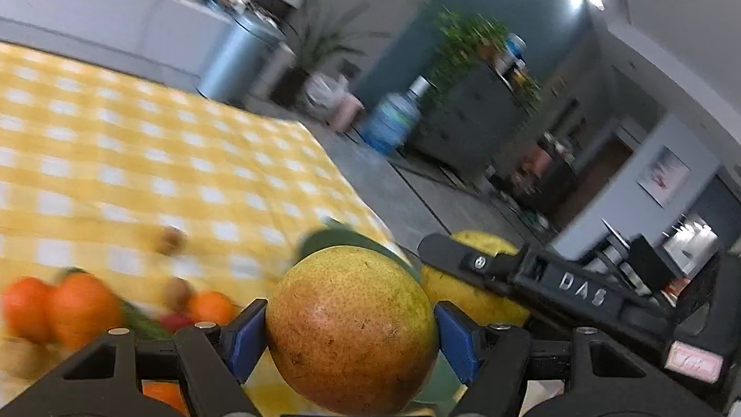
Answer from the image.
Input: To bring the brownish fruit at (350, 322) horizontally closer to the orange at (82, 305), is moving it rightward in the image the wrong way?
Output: yes
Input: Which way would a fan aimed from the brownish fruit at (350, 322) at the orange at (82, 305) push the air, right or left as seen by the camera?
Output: left
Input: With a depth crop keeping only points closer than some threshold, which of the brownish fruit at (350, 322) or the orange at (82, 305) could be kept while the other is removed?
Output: the brownish fruit
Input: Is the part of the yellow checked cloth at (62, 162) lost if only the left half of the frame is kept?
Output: no
